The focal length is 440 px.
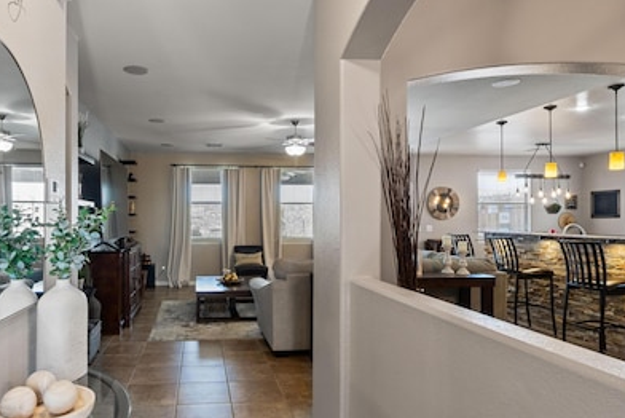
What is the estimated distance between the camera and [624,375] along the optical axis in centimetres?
93

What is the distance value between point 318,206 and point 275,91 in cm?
234

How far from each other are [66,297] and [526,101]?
4812 millimetres

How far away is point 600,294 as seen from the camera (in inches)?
180

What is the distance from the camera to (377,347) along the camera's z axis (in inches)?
74.3

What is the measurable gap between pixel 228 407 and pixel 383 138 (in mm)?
2165

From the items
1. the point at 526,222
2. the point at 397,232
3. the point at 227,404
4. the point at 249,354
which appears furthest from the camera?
the point at 526,222

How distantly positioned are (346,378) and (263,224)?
6517mm

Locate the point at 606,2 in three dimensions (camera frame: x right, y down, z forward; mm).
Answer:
(1680, -1206, 2957)

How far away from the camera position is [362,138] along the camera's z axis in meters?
2.23

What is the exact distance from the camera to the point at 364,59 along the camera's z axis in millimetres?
2251

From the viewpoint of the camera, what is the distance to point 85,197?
196 inches

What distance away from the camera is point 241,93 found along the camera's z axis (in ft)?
15.1

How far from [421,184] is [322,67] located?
751 cm

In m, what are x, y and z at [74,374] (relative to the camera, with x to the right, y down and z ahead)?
(-0.83, 0.57, 1.38)

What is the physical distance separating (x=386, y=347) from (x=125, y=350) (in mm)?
3322

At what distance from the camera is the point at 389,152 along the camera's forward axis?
89.9 inches

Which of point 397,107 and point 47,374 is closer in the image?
point 47,374

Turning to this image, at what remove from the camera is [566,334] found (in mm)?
5023

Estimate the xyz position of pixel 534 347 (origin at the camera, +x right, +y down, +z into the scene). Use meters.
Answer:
(0.50, 0.32, 1.12)

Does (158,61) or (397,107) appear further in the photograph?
(158,61)

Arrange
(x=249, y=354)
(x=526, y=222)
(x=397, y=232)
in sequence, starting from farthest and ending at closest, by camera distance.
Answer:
(x=526, y=222), (x=249, y=354), (x=397, y=232)

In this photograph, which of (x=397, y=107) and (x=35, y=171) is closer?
(x=35, y=171)
